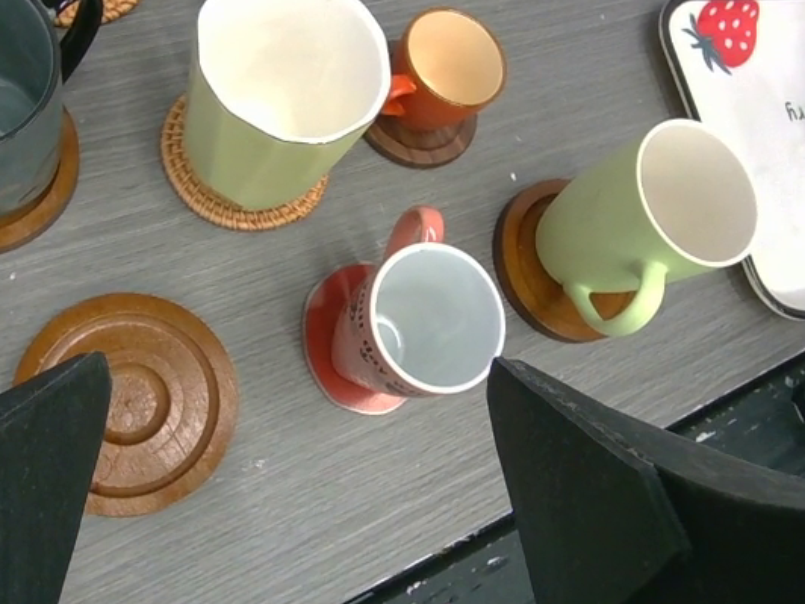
**How far must the arm move sideways so the gripper is aligned with the brown coaster located at (x=173, y=409), in cm?**
Left: 6.5 centimeters

**Along the line the hand is pointing, how far ahead of the fingertips does the pale green mug located at (x=649, y=223) lie, in cm?**
14.6 centimeters

**How much reach is still needed along the approach axis to get level with the brown coaster located at (x=173, y=409), in cm?**
8.2 centimeters

**In gripper-forward terms, how far away is the small orange cup from the tips, in cm?**
25.3 centimeters

